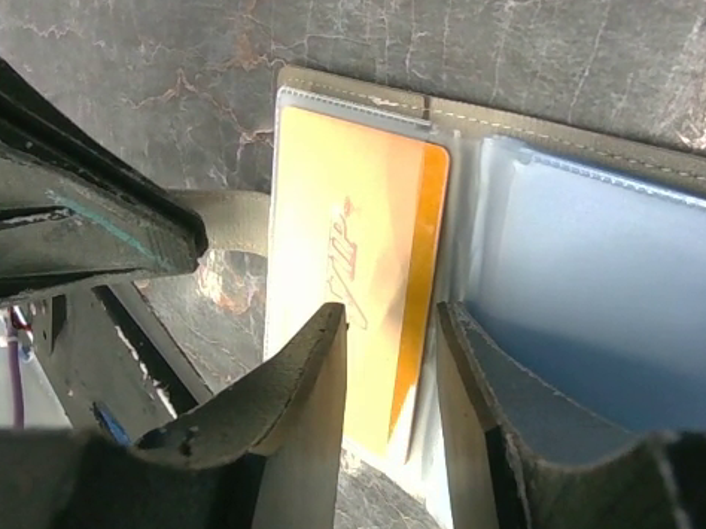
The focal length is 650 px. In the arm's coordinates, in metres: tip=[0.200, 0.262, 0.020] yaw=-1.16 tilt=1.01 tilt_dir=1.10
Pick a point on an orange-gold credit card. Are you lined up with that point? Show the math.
Orange-gold credit card: pixel (358, 224)
Where the gripper would land if lowered vertically: (411, 309)
Error right in the picture: about -0.019 m
Error up in the picture: about 0.018 m
Picture right, in the arm's axes = (cos(yaw), sin(yaw)) = (cos(-1.16), sin(-1.16)) = (0.399, -0.917)
Picture up, in the arm's axes = (-sin(yaw), cos(yaw)) = (0.917, 0.399)
Move = error right * picture right + error up * picture up = -0.019 * (0.399, -0.917) + 0.018 * (0.917, 0.399) = (0.009, 0.025) m
Target = tip + move = (0.200, 0.262) + (0.009, 0.025) = (0.209, 0.287) m
Distance to move = sqrt(0.009^2 + 0.025^2) = 0.027 m
Lined up (within 0.02 m)? 0.027 >= 0.02, so no
